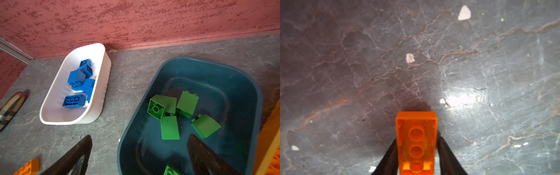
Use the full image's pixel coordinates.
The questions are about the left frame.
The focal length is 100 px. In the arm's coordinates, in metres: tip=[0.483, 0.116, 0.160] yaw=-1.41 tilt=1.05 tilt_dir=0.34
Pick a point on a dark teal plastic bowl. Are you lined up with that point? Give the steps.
Dark teal plastic bowl: at (219, 79)
Spot straight below the gripper: (157, 146)
Offset right in the image ≈ 0.143 m
Offset up in the image ≈ 0.106 m
Image right, in the arm's axes = (cos(yaw), sin(yaw)) = (cos(-1.41), sin(-1.41)) = (0.160, -0.987)
Image up, in the arm's axes = (-sin(yaw), cos(yaw)) = (0.987, 0.160)
Move = offset right * image right + offset up * image up = 0.143 * (0.160, -0.987) + 0.106 * (0.987, 0.160) = (0.128, -0.124) m
Goal = tip + move = (0.483, 0.116) + (0.128, -0.124) = (0.611, -0.008) m
Distance to move = sqrt(0.128^2 + (-0.124)^2) = 0.178 m
Lined up (within 0.02 m)? 0.178 >= 0.02, so no
